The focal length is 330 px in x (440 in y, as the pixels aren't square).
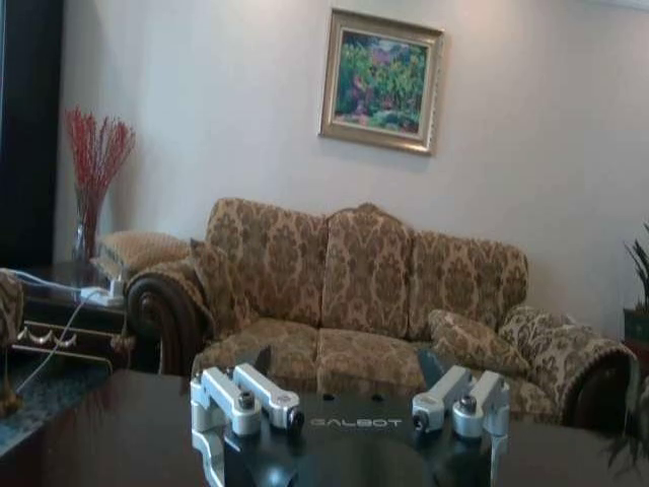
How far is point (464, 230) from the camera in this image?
2.326 meters

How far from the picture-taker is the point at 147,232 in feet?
6.729

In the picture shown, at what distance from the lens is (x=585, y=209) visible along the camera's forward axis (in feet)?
7.684

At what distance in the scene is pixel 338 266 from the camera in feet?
6.595

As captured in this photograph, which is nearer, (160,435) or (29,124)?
(160,435)

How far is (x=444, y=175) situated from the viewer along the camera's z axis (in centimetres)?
232.4

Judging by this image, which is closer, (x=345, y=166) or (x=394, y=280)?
(x=394, y=280)

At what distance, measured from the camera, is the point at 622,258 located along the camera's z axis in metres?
2.357

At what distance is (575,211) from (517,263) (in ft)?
2.328

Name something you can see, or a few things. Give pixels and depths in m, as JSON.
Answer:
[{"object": "table", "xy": [102, 427], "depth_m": 0.724}]

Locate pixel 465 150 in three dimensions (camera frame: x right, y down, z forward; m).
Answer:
(0.969, -0.504, 2.323)

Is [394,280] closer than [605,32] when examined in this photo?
Yes

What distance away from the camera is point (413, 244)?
2077 mm

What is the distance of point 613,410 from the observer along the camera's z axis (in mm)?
1471

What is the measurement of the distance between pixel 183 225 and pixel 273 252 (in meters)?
0.743

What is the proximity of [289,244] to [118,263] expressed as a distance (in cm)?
94.0

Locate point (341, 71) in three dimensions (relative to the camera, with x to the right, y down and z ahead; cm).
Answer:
(8.5, -90.2, 227.2)

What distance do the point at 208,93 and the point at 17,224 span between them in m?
1.309
